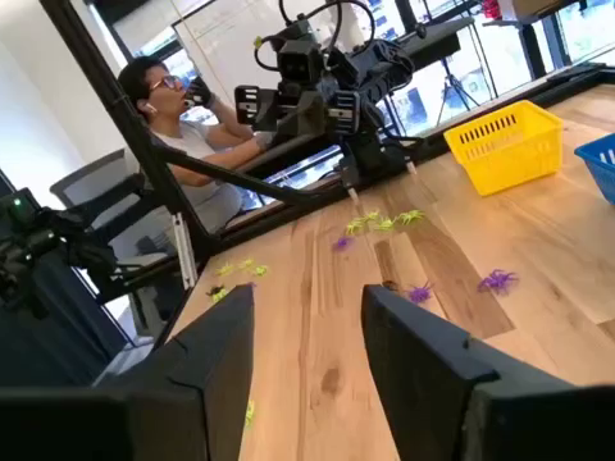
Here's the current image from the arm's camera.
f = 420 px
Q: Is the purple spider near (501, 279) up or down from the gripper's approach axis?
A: Down.
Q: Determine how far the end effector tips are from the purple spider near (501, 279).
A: Approximately 32.6 cm.
